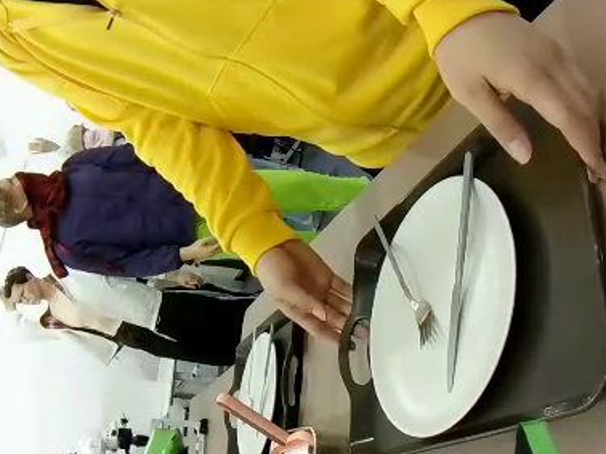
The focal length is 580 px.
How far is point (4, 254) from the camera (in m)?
4.394
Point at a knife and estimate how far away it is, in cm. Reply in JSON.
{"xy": [468, 161], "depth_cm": 55.5}
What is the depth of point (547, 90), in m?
0.381
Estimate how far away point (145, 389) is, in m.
4.659
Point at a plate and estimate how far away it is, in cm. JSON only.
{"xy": [409, 372], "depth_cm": 60.7}
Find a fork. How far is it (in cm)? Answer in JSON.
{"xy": [422, 310], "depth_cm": 60.2}
